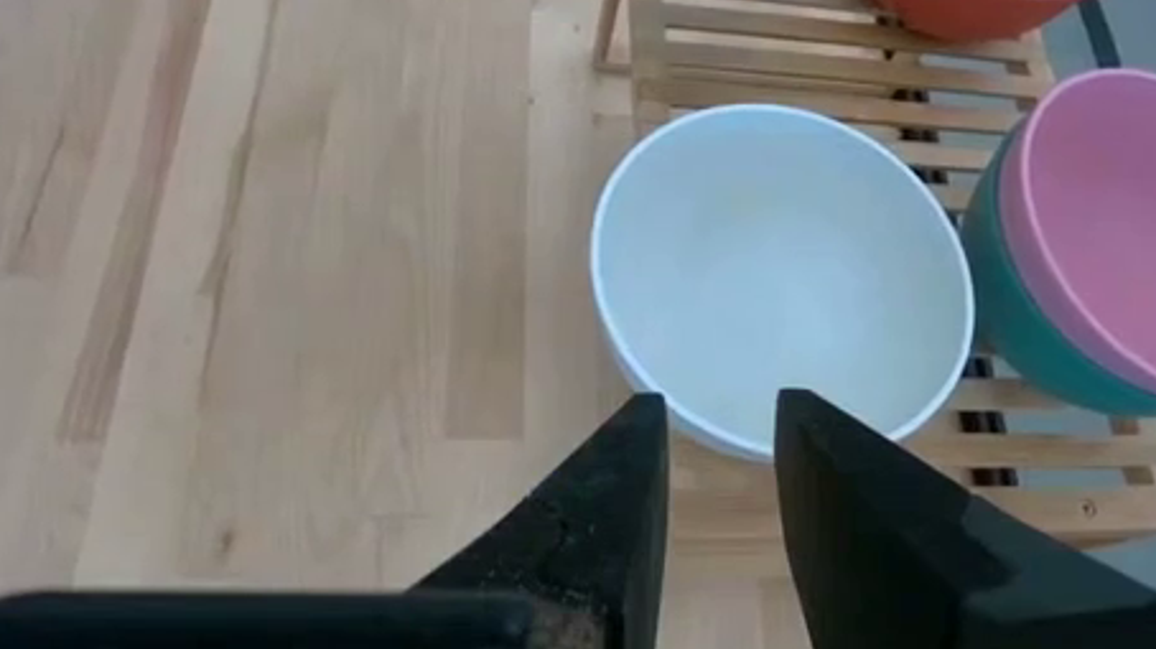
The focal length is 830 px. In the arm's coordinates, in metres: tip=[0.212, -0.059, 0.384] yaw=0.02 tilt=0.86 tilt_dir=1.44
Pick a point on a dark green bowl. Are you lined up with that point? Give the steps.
Dark green bowl: at (1042, 365)
Where the gripper would land if it went straight down: (539, 645)
Offset right in the picture ≈ 0.186 m
Offset up in the picture ≈ 0.091 m
Picture right, in the arm's axes = (cos(yaw), sin(yaw)) = (cos(0.02), sin(0.02)) = (1.000, 0.020)
Picture up, in the arm's axes = (-sin(yaw), cos(yaw)) = (-0.020, 1.000)
Move = offset right · picture right + offset up · picture up = 0.186 · (1.000, 0.020) + 0.091 · (-0.020, 1.000) = (0.184, 0.095) m
New position = tip + move = (0.212, -0.059) + (0.184, 0.095) = (0.396, 0.036) m
Distance to move = √(0.184² + 0.095²) = 0.207 m
Lined up (within 0.02 m)? 0.207 ≥ 0.02, so no
